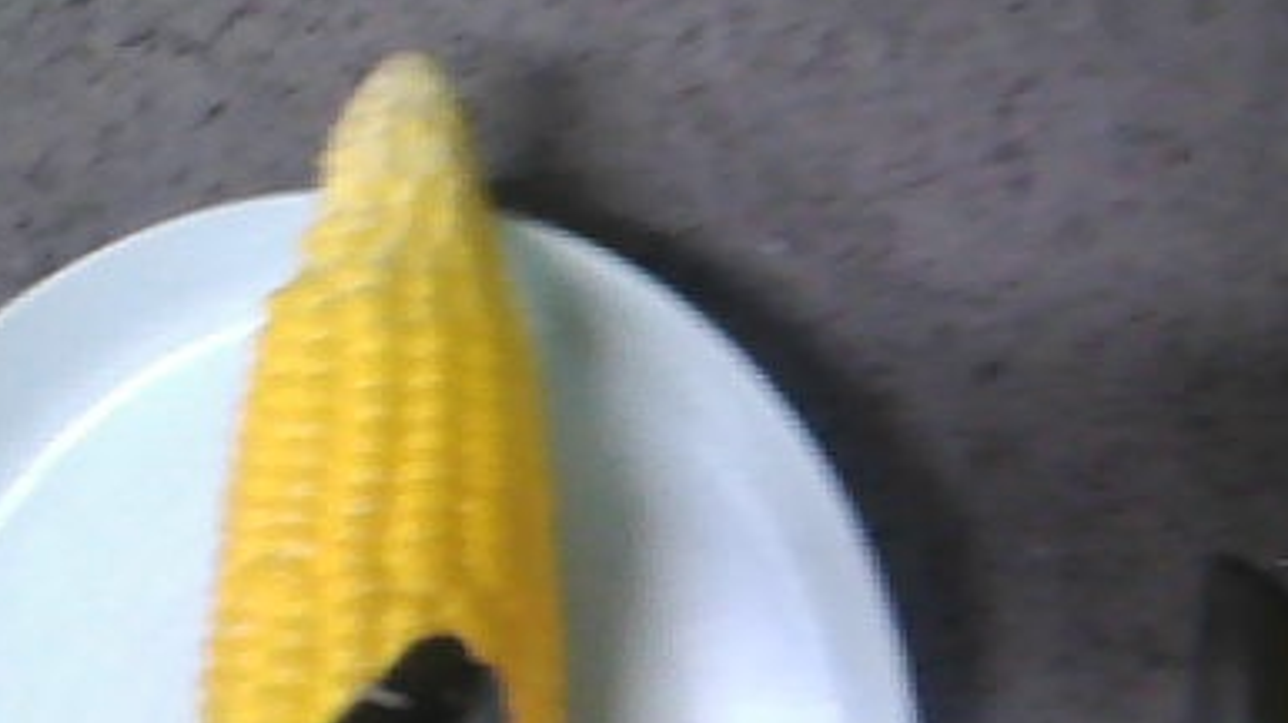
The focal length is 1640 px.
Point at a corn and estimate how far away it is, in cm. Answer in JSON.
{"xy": [386, 500], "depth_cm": 20.4}
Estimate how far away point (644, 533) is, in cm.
24.0
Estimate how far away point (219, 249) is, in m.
0.24
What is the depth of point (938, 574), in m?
0.24
